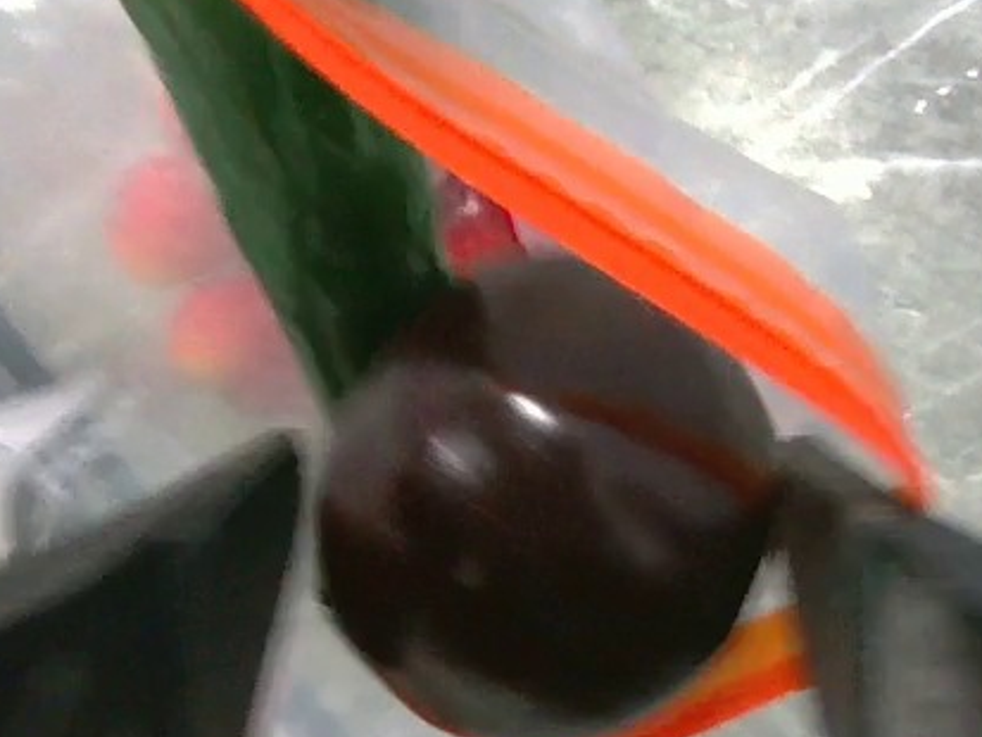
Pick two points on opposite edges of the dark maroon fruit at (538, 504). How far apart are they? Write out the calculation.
True size ≈ 6.1 cm
Edge pixels: (385, 365), (707, 657)
Size in pixels = sqrt((707 - 385)^2 + (657 - 365)^2) = 435 px
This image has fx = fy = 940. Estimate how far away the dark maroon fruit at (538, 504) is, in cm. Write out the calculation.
Distance = focal length * true size / size in pixels = 940 * 6.1 / 435 = 13.2 cm
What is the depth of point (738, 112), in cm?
32.8
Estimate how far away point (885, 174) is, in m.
0.31
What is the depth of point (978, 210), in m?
0.30
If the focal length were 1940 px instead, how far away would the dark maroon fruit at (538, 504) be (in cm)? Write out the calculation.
Distance = focal length * true size / size in pixels = 1940 * 6.1 / 435 = 27.2 cm
